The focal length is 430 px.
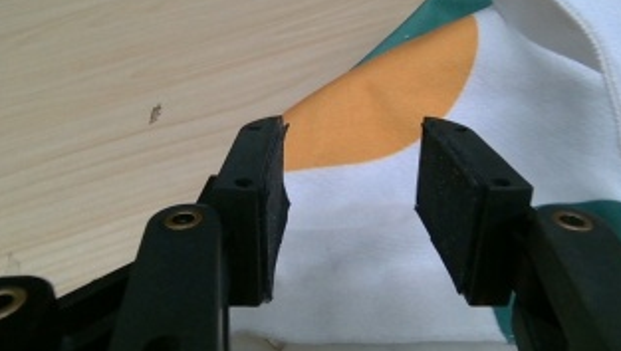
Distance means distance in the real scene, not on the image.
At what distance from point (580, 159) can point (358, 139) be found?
3.04 inches

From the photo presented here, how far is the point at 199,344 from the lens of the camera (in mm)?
52

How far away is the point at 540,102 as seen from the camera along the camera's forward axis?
0.15m

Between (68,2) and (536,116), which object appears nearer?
(536,116)

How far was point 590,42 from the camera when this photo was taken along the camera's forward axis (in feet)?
0.42

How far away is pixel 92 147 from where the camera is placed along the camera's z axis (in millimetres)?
248

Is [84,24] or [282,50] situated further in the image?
[84,24]

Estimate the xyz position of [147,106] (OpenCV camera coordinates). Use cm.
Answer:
(-9.9, -4.3, 26.3)

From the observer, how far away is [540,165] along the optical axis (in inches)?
6.05

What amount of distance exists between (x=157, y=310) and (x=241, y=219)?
27 mm

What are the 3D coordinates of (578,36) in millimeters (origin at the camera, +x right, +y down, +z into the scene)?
(85, -44, 131)

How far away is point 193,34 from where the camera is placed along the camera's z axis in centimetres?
30.1

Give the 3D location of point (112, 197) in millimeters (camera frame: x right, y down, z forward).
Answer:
(-104, 11, 229)

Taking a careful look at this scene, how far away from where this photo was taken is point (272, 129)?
0.356 feet

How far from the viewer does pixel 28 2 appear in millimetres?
329

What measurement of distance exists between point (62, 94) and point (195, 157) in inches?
4.21

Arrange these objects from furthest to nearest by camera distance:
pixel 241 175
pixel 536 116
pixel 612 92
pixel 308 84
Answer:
pixel 308 84
pixel 536 116
pixel 612 92
pixel 241 175

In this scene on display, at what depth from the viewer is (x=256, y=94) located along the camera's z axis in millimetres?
266

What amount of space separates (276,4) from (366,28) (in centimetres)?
7.1

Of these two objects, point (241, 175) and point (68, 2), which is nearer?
point (241, 175)

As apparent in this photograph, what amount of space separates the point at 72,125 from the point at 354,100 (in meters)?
0.18

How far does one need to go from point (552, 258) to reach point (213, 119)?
217 millimetres

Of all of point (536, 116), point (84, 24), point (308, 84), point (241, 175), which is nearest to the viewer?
point (241, 175)
